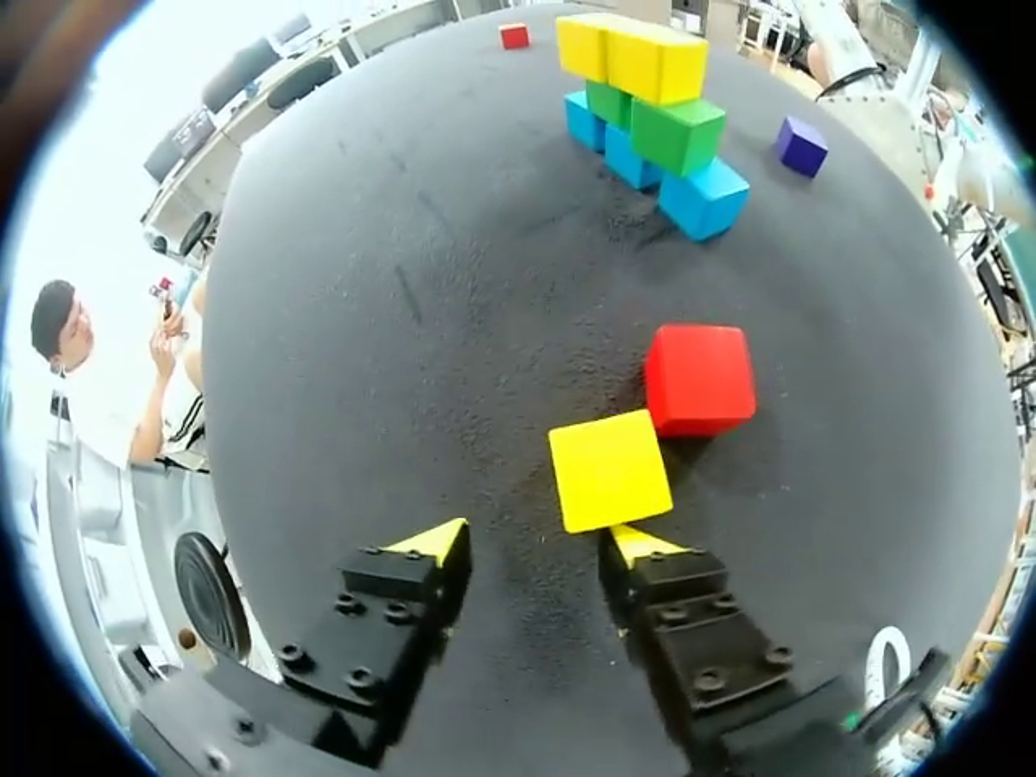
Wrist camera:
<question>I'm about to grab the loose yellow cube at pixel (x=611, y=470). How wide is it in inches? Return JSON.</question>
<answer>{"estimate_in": 1.3}</answer>
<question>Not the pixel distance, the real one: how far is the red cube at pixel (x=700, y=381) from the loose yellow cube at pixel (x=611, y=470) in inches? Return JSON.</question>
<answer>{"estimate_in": 1.5}</answer>
